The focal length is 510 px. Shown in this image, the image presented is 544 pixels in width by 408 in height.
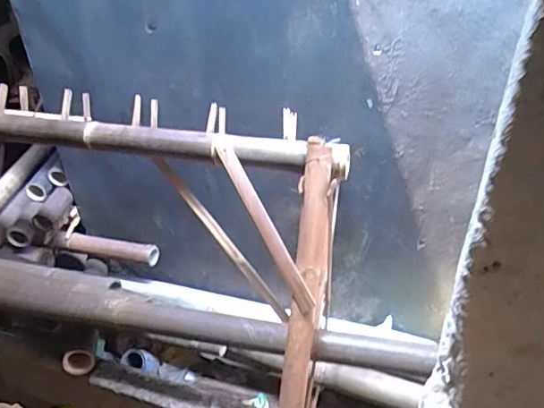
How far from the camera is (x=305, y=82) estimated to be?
4.043 ft

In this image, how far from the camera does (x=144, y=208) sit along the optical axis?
5.596 feet

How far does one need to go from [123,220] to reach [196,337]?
738 millimetres

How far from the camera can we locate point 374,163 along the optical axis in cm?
126.8

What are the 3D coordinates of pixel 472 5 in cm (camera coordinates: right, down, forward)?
(39.5, -38.9, 99.9)

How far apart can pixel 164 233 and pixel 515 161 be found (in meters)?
1.425

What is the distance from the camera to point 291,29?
115.8 centimetres

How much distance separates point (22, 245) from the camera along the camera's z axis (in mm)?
1719

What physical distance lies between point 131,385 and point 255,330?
43.9 centimetres

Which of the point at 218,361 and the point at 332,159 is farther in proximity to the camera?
the point at 218,361

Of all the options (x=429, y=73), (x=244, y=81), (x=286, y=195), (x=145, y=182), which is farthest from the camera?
(x=145, y=182)

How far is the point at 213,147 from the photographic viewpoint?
110.5 centimetres

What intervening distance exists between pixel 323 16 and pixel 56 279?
3.223 feet

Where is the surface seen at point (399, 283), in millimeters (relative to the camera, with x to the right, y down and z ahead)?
(375, 232, 1495)

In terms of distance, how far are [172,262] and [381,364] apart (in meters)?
0.948

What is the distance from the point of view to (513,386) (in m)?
0.594

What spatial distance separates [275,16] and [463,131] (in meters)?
0.508

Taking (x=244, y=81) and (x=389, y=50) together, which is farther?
(x=244, y=81)

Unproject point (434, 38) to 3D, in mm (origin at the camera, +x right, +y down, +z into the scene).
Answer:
(339, -345, 1063)

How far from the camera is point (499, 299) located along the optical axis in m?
0.534

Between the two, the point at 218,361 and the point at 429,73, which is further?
the point at 218,361

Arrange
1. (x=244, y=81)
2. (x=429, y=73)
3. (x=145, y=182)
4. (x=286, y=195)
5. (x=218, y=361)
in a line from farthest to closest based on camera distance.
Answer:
(x=218, y=361)
(x=145, y=182)
(x=286, y=195)
(x=244, y=81)
(x=429, y=73)

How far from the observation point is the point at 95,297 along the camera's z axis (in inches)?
49.15
